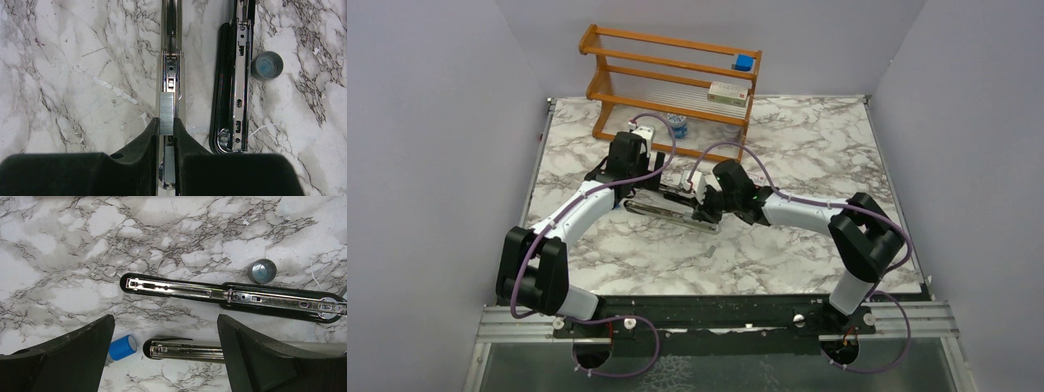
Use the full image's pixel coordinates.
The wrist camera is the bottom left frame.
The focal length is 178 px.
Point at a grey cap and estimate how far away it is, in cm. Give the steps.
Pixel: (262, 271)
Edge pixels: (262, 259), (262, 284)
Size in pixels = 284 - 259 = 25 px
Real size: about 3.2 cm
Depth = focal length * real size / size in pixels = 178 * 3.2 / 25 = 22.8 cm
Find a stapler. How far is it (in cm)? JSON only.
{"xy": [184, 350], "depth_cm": 22.9}
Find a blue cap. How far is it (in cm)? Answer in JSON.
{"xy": [122, 348], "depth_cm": 23.8}
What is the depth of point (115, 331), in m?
0.264
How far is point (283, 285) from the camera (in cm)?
23.9
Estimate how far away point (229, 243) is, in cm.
24.4
